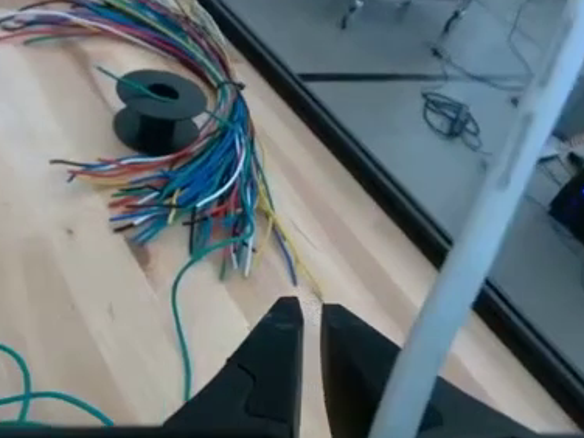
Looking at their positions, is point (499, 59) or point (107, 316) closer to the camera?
point (107, 316)

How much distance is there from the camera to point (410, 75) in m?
2.813

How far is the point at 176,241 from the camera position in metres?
0.323

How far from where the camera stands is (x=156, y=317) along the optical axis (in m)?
0.279

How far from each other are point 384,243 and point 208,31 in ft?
0.948

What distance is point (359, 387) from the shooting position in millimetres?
74

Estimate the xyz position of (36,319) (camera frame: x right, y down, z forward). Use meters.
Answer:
(-0.132, 0.052, 0.250)

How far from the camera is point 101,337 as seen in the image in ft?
0.845

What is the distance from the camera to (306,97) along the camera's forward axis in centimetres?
49.7

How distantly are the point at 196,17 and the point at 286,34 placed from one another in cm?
213.9

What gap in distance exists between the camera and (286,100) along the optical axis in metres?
0.507

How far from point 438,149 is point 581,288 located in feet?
2.645

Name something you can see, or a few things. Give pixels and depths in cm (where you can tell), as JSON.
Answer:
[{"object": "small black spool", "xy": [156, 101], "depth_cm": 36.1}, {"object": "white cord", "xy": [496, 218]}]

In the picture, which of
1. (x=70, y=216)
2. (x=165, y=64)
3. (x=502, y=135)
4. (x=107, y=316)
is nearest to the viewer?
(x=107, y=316)

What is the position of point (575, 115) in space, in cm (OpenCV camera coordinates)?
(143.2, -52.1, 262.3)

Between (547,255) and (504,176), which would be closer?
(504,176)

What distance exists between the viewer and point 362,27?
3078mm

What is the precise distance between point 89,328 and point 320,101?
1.062 ft
